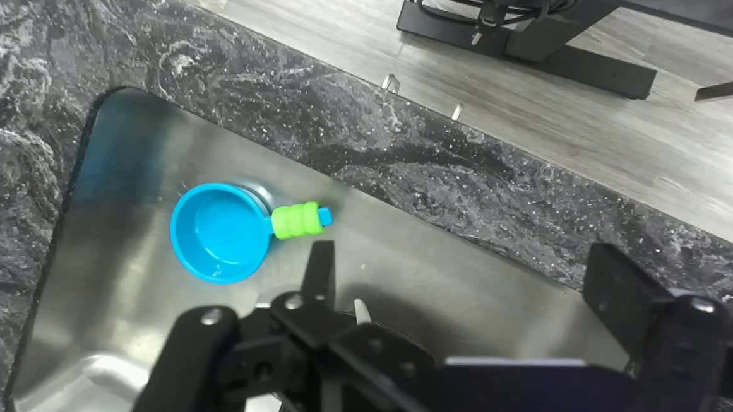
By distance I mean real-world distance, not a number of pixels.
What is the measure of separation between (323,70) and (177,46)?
0.13 m

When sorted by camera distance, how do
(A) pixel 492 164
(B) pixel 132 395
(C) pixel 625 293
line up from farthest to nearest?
(B) pixel 132 395, (A) pixel 492 164, (C) pixel 625 293

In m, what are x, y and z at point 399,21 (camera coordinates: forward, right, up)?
(1.098, 0.078, 0.441)

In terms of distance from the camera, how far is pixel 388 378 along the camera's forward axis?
0.08 m

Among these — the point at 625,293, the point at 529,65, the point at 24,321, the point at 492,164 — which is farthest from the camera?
the point at 529,65

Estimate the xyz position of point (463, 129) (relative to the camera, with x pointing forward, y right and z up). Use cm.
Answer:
(37.4, 7.8, 6.3)

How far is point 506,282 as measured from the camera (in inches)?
20.83

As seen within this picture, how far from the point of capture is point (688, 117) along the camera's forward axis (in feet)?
3.59

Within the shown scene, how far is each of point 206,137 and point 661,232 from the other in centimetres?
47.7

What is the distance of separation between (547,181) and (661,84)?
3.111 ft

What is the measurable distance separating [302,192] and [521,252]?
0.878 ft

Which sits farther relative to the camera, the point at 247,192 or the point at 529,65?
the point at 529,65

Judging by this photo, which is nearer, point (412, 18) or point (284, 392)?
point (284, 392)

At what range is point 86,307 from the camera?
1.924ft

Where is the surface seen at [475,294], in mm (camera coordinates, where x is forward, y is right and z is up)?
(540, 127, -104)

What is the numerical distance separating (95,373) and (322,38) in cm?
89.6

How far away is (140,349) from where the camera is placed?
0.62 m

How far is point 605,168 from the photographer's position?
1.14 meters

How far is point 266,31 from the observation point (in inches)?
47.34

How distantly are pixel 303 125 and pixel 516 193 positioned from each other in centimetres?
18.5

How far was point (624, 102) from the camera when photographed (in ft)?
3.63

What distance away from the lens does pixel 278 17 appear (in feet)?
3.92

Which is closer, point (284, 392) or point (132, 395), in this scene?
point (284, 392)
